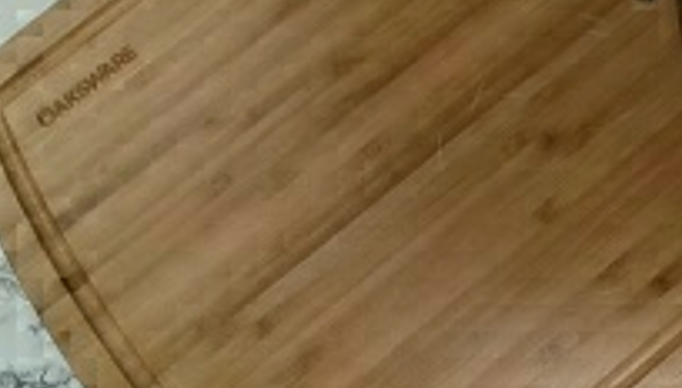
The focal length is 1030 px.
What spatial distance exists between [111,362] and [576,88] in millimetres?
219

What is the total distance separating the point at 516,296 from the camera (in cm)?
40.3

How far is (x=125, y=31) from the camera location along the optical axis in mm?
466

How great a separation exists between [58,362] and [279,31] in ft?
0.54

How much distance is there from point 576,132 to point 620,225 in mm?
42

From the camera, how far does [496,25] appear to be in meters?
0.42

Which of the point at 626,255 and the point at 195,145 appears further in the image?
the point at 195,145

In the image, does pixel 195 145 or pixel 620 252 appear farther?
pixel 195 145

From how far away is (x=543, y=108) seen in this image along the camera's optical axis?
413mm

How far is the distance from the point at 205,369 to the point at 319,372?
1.83 inches

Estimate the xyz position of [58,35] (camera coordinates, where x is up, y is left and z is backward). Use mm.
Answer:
(70, 122, -476)

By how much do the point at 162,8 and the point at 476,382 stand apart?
211 millimetres

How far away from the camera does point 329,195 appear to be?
42.8cm

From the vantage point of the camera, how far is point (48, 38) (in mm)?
477

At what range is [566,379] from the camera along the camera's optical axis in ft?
1.29

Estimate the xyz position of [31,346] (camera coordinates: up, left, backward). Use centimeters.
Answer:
(-6.3, 12.6, -45.6)

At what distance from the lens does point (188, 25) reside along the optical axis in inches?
18.05

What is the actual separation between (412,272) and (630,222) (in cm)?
8.9

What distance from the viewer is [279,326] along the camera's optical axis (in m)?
0.42

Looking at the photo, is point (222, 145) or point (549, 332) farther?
point (222, 145)

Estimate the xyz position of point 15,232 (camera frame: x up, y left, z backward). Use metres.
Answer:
(-0.016, 0.136, -0.464)
